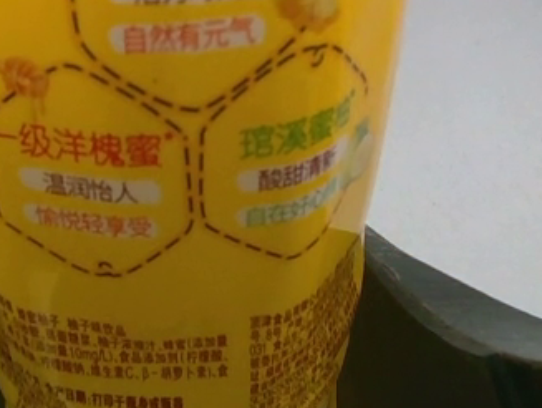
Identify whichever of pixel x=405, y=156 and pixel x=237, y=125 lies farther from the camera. Pixel x=405, y=156.
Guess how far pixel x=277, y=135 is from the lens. 0.064 m.
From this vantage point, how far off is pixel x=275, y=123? 0.063 m.
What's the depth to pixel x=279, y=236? 0.071 m.
